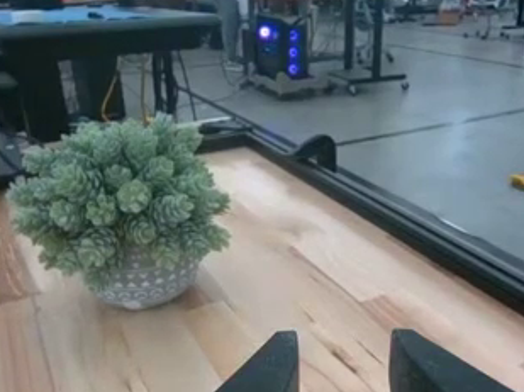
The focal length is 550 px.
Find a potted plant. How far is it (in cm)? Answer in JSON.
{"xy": [117, 201], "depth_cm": 35.4}
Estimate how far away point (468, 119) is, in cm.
395.3
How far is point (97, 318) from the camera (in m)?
0.42
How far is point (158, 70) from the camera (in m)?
1.52
